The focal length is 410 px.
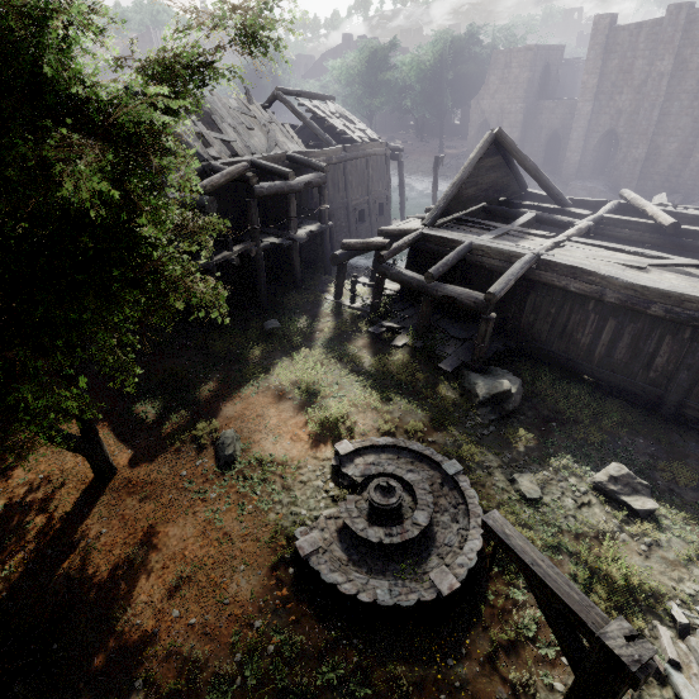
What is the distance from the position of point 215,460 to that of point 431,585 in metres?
6.10

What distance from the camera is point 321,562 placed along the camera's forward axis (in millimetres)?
8191

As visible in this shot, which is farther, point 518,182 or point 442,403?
point 518,182

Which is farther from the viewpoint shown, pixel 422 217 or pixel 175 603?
pixel 422 217

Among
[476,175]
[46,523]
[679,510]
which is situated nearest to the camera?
[46,523]

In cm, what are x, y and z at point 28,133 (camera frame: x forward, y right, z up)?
(390, -327, 220)

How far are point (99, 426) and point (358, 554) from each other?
854 centimetres

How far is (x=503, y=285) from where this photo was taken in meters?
12.4

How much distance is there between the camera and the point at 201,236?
1112cm

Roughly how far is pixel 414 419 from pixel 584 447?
14.7 feet

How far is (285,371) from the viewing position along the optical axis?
45.1 feet

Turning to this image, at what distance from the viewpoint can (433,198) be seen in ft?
91.0

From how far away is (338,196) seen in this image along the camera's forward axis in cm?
2343

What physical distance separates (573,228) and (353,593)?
1459 centimetres

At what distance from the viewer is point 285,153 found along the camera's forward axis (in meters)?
19.2

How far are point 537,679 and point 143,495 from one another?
8.83 m

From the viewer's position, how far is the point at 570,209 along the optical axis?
1788 cm

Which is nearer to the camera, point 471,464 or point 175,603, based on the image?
point 175,603

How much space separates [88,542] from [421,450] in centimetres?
796

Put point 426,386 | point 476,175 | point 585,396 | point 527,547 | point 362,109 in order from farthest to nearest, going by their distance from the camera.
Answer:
point 362,109 > point 476,175 > point 426,386 > point 585,396 > point 527,547

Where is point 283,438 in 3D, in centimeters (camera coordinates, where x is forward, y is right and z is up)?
(1150, -190, -251)

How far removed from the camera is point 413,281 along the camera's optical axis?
14284mm

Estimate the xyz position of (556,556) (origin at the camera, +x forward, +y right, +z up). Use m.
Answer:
(8.82, 4.28, -4.29)
